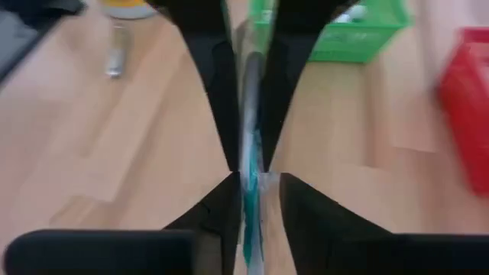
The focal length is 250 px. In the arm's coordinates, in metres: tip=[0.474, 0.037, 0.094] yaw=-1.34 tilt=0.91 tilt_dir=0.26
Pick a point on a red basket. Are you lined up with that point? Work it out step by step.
Red basket: pixel (464, 85)
Going straight down, the gripper lands at: (261, 229)
Offset right in the picture: about 0.178 m
Offset up in the picture: about 0.111 m
Picture right, in the arm's axes = (cos(yaw), sin(yaw)) = (cos(-1.34), sin(-1.34)) = (0.229, -0.973)
Picture up, in the arm's axes = (-sin(yaw), cos(yaw)) = (0.973, 0.229)
Move = offset right * picture right + offset up * picture up = 0.178 * (0.229, -0.973) + 0.111 * (0.973, 0.229) = (0.149, -0.148) m
Goal = tip + move = (0.474, 0.037) + (0.149, -0.148) = (0.623, -0.111) m
Length of the move = sqrt(0.149^2 + (-0.148)^2) = 0.210 m
Lined up (within 0.02 m)? 0.210 >= 0.02, so no
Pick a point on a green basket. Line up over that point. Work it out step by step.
Green basket: pixel (352, 41)
Going straight down, the gripper lands at: (261, 229)
Offset right in the picture: about 0.097 m
Offset up in the picture: about 0.173 m
Picture right, in the arm's axes = (cos(yaw), sin(yaw)) = (cos(-1.34), sin(-1.34)) = (0.229, -0.973)
Picture up, in the arm's axes = (-sin(yaw), cos(yaw)) = (0.973, 0.229)
Move = offset right * picture right + offset up * picture up = 0.097 * (0.229, -0.973) + 0.173 * (0.973, 0.229) = (0.191, -0.055) m
Goal = tip + move = (0.474, 0.037) + (0.191, -0.055) = (0.665, -0.018) m
Length of the move = sqrt(0.191^2 + (-0.055)^2) = 0.199 m
Lined up already (within 0.02 m)? 0.199 >= 0.02, so no
